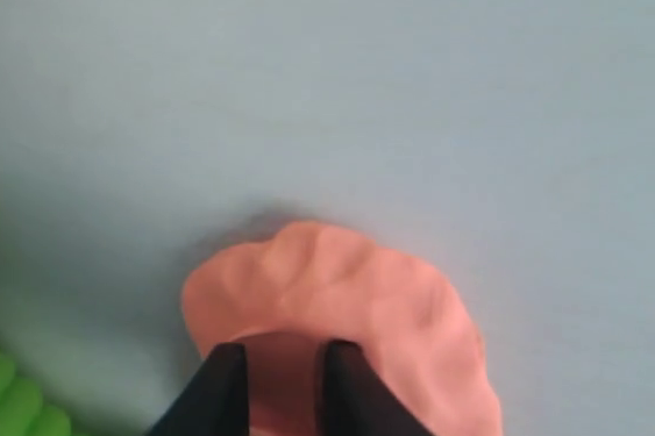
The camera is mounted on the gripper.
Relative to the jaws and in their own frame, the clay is 4 mm right, 22 mm up and 2 mm forward.
